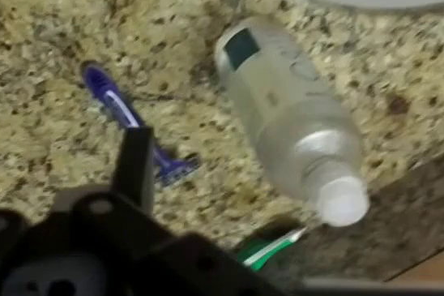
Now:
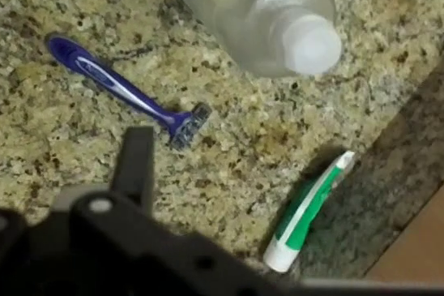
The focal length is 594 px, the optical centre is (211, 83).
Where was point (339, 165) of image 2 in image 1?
[293, 238]
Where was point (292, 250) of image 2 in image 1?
hidden
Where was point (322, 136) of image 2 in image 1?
[285, 207]
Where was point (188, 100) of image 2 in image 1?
[185, 148]
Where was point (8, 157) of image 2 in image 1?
[7, 151]
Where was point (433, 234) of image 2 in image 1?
out of view
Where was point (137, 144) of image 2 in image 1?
on the gripper
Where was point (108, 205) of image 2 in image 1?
on the gripper
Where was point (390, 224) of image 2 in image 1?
out of view
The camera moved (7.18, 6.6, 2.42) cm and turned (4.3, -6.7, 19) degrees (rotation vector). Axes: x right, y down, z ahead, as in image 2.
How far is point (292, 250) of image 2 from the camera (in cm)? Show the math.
Same point in image 1: hidden, so can't triangulate
Depth ≈ 48.2 cm
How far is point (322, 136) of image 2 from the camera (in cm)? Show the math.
Same point in image 1: (285, 207)
Lens distortion: small
With the camera's turn undone = (285, 207) rotated by (-4.3, 6.7, -19) degrees = (403, 213)
Parallax in x = 403 − 322 = 81 px
Pixels from centre = 403 − 211 = 192 px
Depth = (focal length × move right − pixels from centre × move ahead) / parallax = (594 × 7.18 − 192 × 2.42) / 81 = (4264.92 − 464.64) / 81 = 3800.28 / 81 = 46.9 cm
